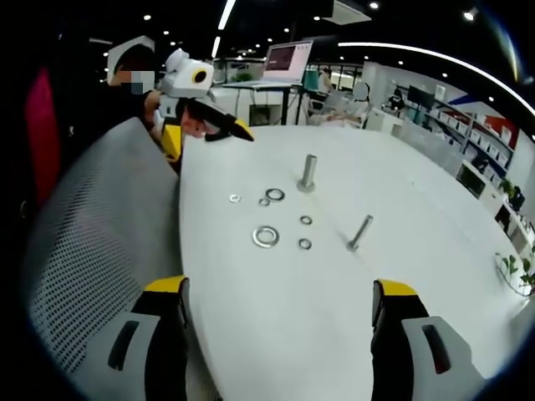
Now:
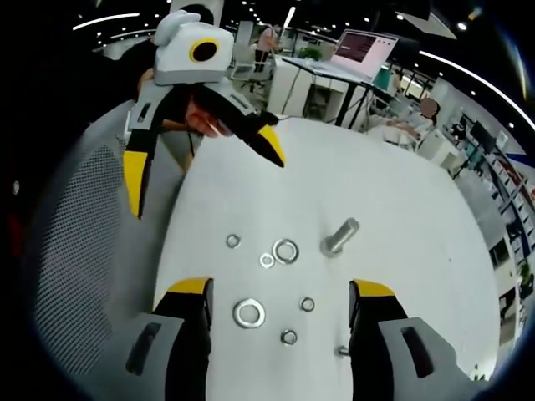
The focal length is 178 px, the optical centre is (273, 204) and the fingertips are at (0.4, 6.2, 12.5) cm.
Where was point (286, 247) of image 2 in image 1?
[274, 192]
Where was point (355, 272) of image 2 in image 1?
[331, 197]
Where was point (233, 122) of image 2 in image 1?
[217, 120]
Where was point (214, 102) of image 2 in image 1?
[203, 107]
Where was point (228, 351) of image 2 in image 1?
[261, 269]
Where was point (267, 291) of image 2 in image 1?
[271, 219]
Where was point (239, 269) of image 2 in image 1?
[245, 212]
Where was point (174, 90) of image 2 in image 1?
[179, 102]
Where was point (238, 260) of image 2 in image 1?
[242, 207]
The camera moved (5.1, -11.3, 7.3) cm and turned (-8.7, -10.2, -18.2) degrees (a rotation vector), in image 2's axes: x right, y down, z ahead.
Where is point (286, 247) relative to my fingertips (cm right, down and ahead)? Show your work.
Same point in image 1: (274, 192)
Lens distortion: small
Corrected for the turn = (274, 192) rotated by (8.7, 10.2, 18.2) degrees = (314, 170)
Shift in y = 170 - 247 = -77 px
Pixels from centre = 170 - 204 = -34 px
Depth = (focal length × move down - pixels from centre × move ahead) / shift = (178 × (-11.3) - (-34) × 7.3) / (-77) = (-2011.4 - (-248.2)) / (-77) = -1763.2 / (-77) = 22.9 cm
Right of the camera ≈ 1.8 cm
Down from the camera ≈ 5.7 cm
From the fingertips = (right, down, depth) - fingertips = (1.8, 5.7, 22.9) - (0.4, 6.2, 12.5) = (1.4, -0.5, 10.4) cm
Between the fingers? no
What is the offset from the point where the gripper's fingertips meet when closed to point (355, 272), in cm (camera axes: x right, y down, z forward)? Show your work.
Same point in image 1: (331, 197)
Lens distortion: too large to triangulate
Estimated depth ≈ 22.0 cm
Right of the camera ≈ 11.7 cm
Down from the camera ≈ 9.7 cm
From the fingertips = (right, down, depth) - fingertips = (11.7, 9.7, 22.0) - (0.4, 6.2, 12.5) = (11.3, 3.5, 9.5) cm
Between the fingers? no
